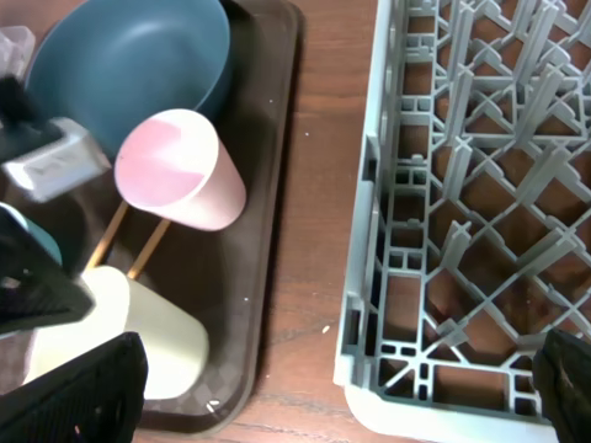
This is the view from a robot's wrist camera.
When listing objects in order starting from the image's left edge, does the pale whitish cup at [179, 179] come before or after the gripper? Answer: before
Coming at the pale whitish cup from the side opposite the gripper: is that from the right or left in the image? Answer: left
